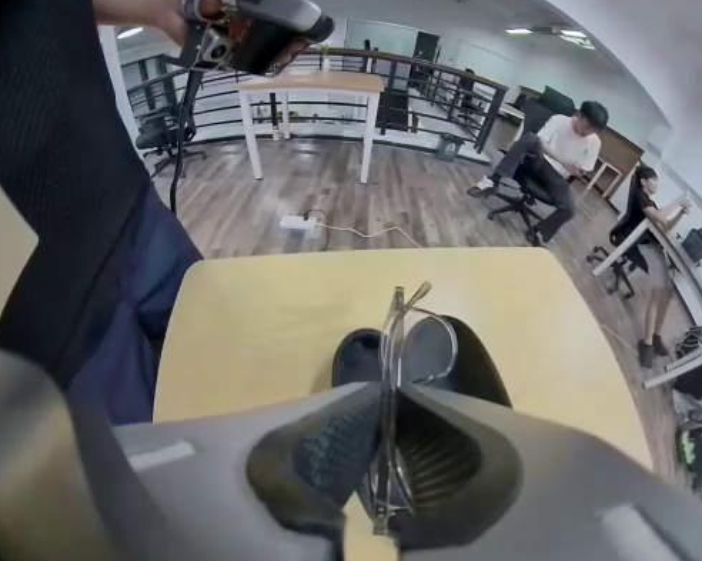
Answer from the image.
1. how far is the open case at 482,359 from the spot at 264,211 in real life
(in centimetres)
165.6
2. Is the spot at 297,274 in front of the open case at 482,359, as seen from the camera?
Nope
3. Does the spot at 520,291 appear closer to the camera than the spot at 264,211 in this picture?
Yep
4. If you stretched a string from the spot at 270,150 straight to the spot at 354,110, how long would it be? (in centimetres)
126.7
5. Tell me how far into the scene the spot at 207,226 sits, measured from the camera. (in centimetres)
144.0
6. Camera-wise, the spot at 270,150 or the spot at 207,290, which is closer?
spot at 207,290
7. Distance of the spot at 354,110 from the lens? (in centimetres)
242.2
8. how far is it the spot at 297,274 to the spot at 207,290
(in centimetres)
11.6
